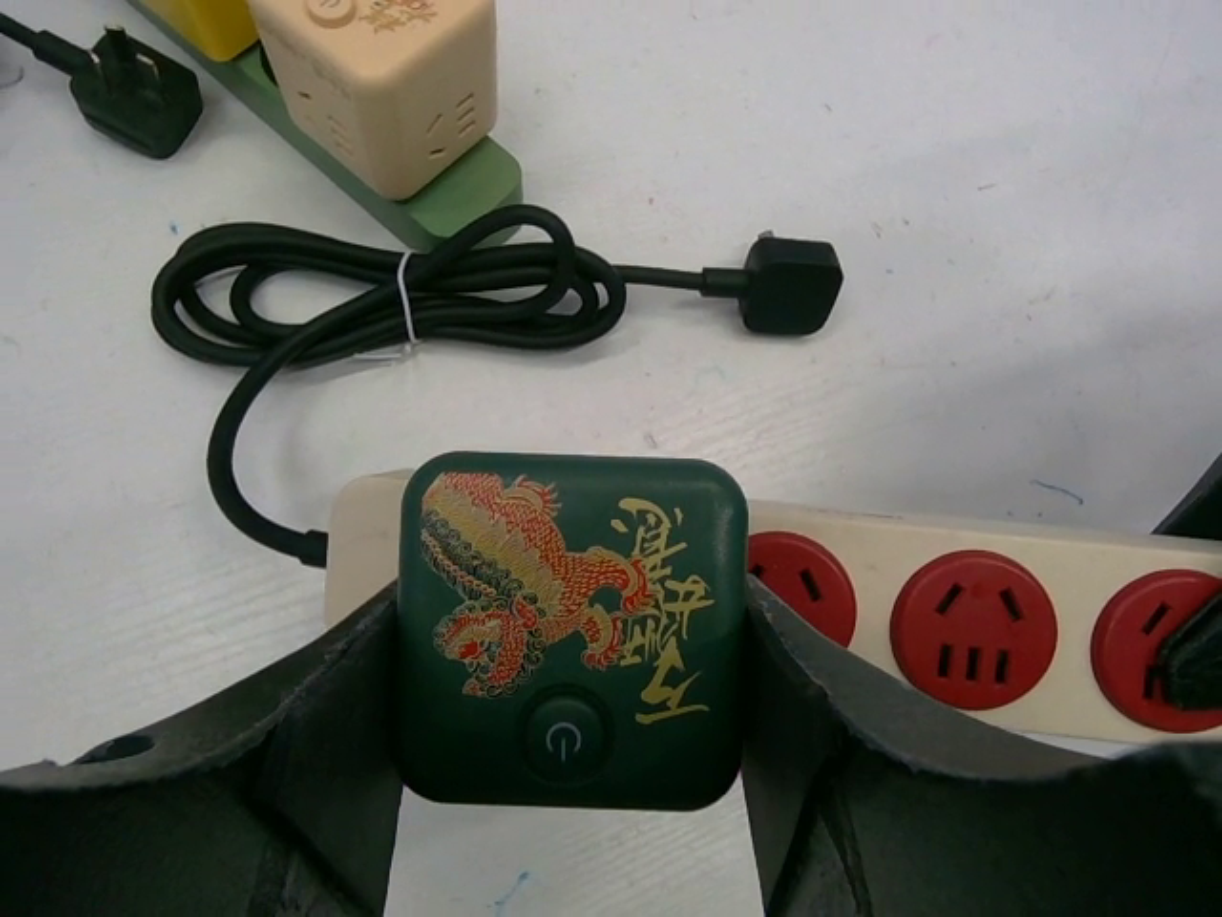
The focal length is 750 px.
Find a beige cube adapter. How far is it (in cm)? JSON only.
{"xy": [388, 81], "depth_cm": 21.1}
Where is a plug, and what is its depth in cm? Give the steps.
Pixel: (787, 285)
Opposite edges: (703, 274), (837, 294)
Span in the image = sqrt((837 - 703)^2 + (294 - 274)^2) = 135 px
Physical span ≈ 5.2 cm
Distance from the camera = focal length * physical span / span in the image = 750 * 5.2 / 135 = 28.9 cm
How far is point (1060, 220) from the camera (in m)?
0.34
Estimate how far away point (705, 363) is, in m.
0.30
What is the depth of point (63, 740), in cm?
23.0
